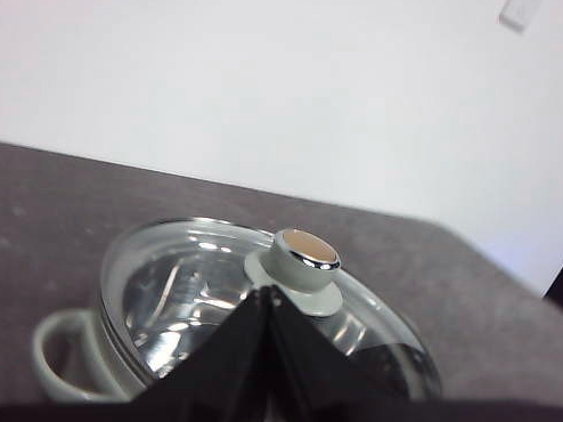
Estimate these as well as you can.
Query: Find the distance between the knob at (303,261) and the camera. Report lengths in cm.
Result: About 31.9 cm
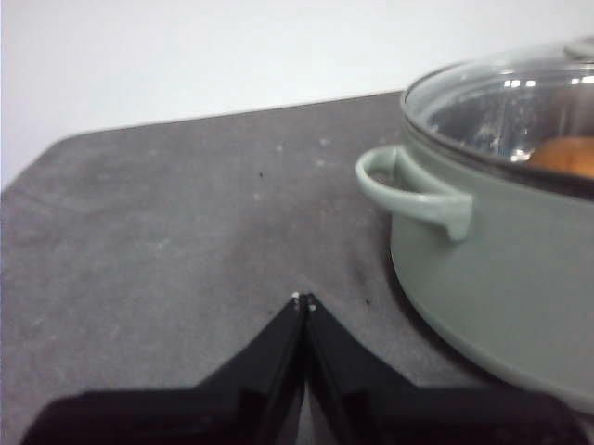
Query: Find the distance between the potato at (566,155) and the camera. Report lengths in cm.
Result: About 26.6 cm
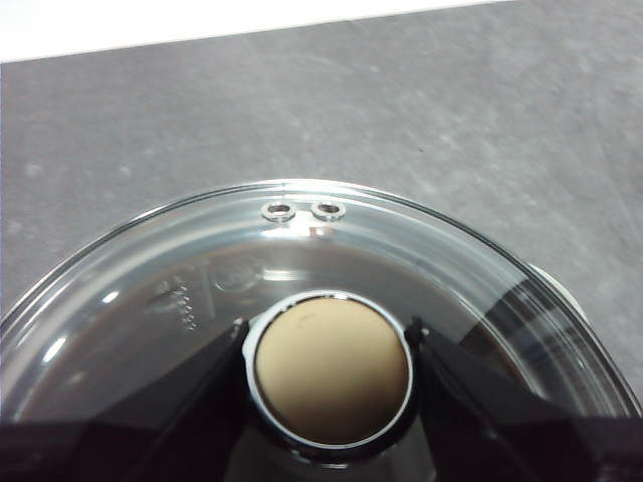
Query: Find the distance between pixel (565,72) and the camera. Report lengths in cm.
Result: About 60.0 cm
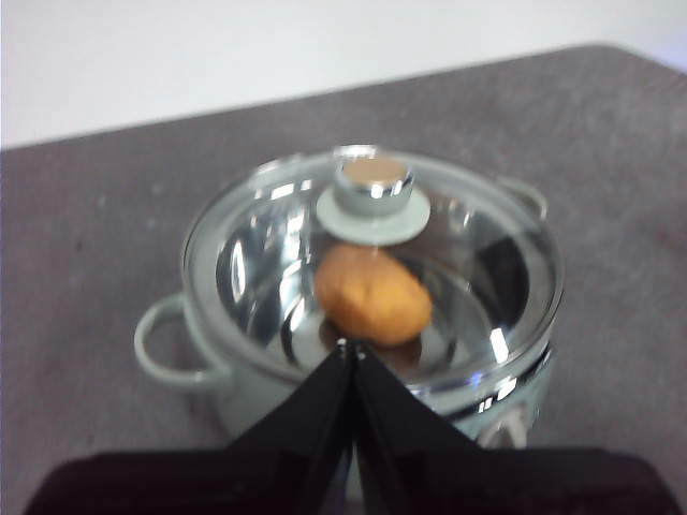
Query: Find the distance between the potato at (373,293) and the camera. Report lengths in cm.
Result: About 34.0 cm
